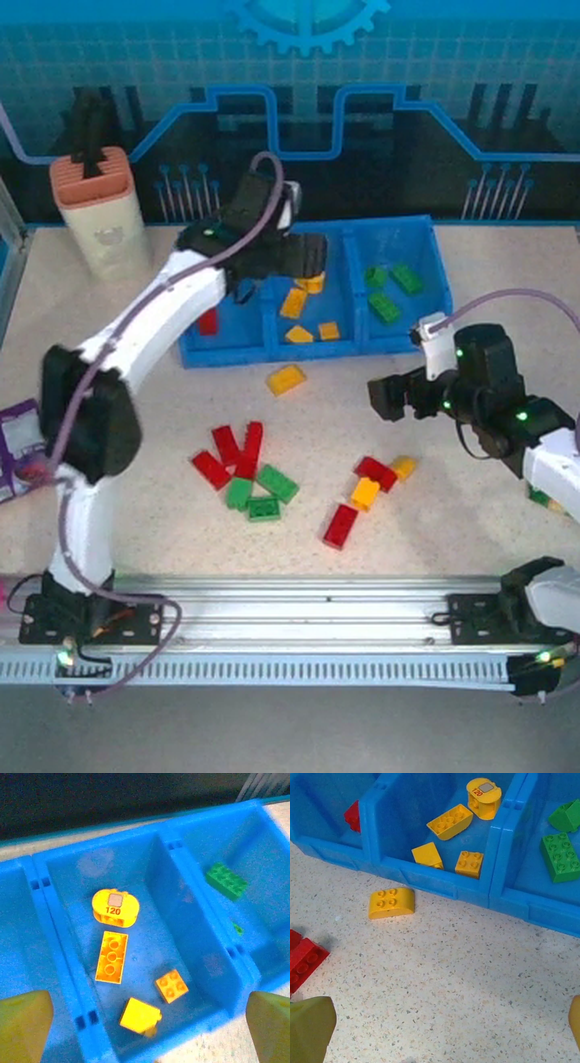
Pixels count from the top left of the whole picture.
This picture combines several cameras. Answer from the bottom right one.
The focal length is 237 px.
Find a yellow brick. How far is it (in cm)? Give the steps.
Pixel: (391, 903)
Edges: (369, 906), (414, 899)
Apparent span = sqrt((414 - 369)^2 + (906 - 899)^2) = 46 px
Actual span ≈ 6.0 cm
Depth = focal length * actual span / apparent span = 237 * 6.0 / 46 = 30.9 cm
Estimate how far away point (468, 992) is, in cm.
25.8
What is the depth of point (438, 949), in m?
0.287
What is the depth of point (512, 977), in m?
0.258
